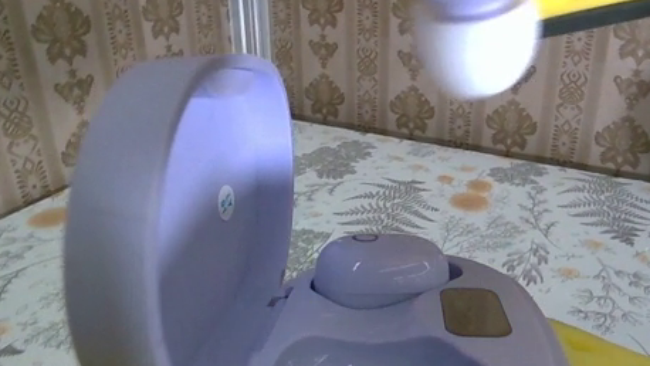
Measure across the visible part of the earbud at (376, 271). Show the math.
Real size ≈ 2.0 cm
Edges: (315, 271), (449, 271)
Size in the image = 449 - 315 = 134 px
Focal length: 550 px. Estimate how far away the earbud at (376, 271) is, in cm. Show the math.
Depth = focal length * real size / size in the image = 550 * 2.0 / 134 = 8.2 cm
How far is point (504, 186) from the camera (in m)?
0.614
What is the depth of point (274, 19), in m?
0.823
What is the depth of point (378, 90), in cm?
79.6
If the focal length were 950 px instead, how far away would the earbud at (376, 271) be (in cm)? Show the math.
Depth = focal length * real size / size in the image = 950 * 2.0 / 134 = 14.2 cm
